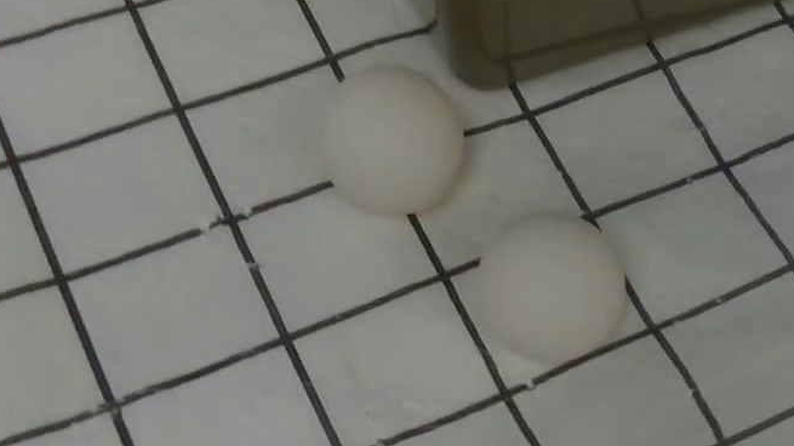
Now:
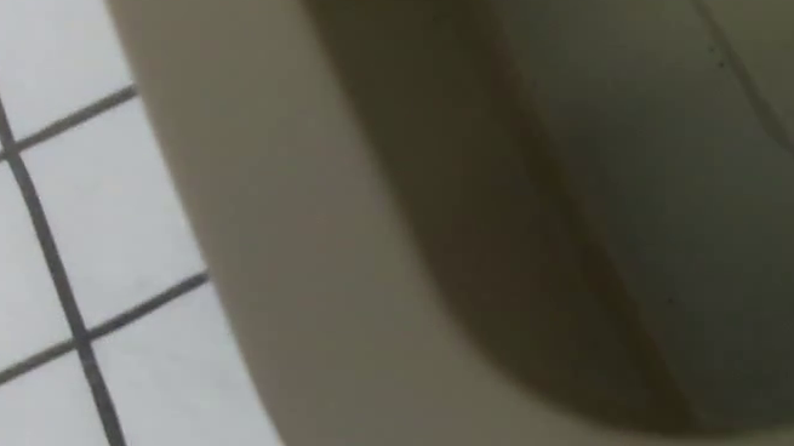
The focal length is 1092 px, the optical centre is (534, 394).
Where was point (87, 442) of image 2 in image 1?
[146, 65]
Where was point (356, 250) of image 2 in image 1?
out of view
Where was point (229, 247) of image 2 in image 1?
out of view
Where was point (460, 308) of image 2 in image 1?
out of view
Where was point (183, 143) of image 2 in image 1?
out of view
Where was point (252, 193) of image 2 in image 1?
out of view
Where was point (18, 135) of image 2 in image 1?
out of view
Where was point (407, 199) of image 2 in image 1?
out of view
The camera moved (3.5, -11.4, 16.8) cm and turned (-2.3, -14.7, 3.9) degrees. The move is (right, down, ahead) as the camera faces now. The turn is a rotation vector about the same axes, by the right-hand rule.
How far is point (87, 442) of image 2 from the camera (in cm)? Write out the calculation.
Same point in image 1: (146, 65)
Lens distortion: small
Without the rotation = (146, 65) rotated by (2.3, 14.7, -3.9) degrees = (417, 54)
Disparity in y = 54 - 442 = -388 px
Pixels from centre = 54 - 394 = -340 px
Depth = (focal length * move down - pixels from centre * move ahead) / disparity = (1092 * (-11.4) - (-340) * 16.8) / (-388) = (-12448.8 - (-5712)) / (-388) = -6736.8 / (-388) = 17.4 cm
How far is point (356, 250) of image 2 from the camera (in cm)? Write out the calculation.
Same point in image 1: out of view, so can't triangulate
Depth by eye ≈ 7.5 cm
